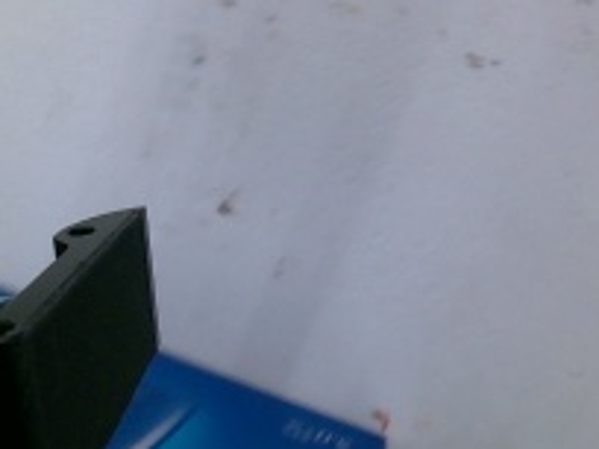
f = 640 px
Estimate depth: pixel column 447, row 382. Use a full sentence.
Pixel column 447, row 382 has a depth from the camera of 321 mm.
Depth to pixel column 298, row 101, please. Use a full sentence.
The range from the camera to pixel column 298, row 101 is 320 mm.
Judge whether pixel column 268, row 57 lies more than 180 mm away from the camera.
Yes.
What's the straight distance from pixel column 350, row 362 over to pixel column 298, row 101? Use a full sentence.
A straight line from pixel column 350, row 362 to pixel column 298, row 101 would be 136 mm long.
